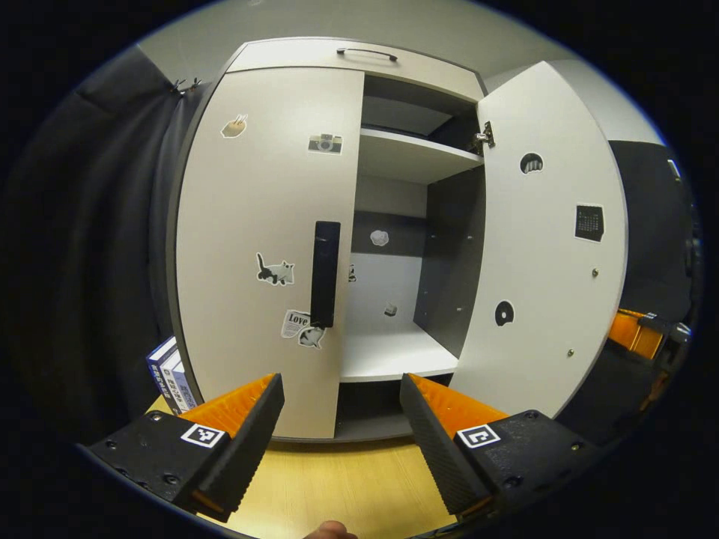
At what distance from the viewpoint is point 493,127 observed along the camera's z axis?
0.971 feet

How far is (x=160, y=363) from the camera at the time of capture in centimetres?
36.6

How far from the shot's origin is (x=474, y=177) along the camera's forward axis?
15.49 inches

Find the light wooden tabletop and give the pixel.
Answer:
(344, 486)

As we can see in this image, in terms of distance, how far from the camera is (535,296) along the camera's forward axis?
9.93 inches

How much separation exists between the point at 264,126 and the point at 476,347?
1.696 ft

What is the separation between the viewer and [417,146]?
34.4 cm

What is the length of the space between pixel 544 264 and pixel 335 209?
0.940 feet

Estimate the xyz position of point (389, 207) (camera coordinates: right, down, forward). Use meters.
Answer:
(0.077, -0.176, 0.579)

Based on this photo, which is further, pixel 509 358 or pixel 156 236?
pixel 156 236

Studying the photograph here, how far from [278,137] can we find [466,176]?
0.359 metres

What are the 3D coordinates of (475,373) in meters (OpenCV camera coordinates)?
(0.204, 0.202, 0.346)

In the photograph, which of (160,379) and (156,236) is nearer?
(160,379)

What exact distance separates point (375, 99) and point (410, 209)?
32.1cm

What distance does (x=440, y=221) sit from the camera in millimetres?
529

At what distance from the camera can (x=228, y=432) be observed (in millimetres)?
66

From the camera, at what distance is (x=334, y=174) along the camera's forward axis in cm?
29.3

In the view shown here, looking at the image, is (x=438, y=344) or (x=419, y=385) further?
(x=438, y=344)
